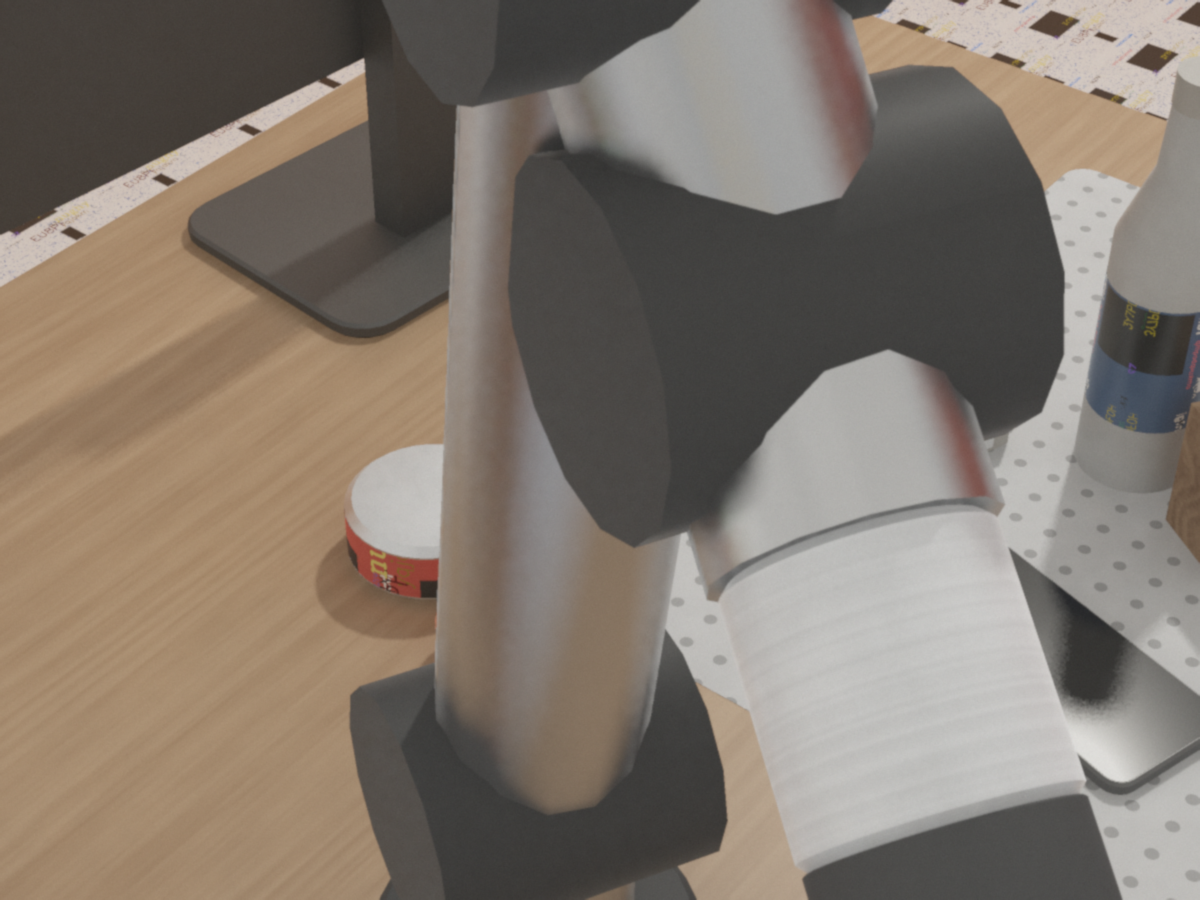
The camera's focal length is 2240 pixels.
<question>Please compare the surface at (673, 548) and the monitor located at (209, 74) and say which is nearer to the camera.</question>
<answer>surface at (673, 548)</answer>
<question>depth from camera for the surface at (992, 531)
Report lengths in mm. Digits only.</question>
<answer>544</answer>
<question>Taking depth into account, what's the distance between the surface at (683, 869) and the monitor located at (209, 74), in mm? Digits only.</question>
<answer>498</answer>
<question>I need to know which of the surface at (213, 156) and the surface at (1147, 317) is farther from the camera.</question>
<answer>surface at (213, 156)</answer>
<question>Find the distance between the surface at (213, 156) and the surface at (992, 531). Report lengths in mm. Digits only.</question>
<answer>2612</answer>
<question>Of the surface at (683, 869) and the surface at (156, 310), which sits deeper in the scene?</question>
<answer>surface at (156, 310)</answer>
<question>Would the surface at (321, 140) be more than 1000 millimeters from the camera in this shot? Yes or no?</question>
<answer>Yes</answer>
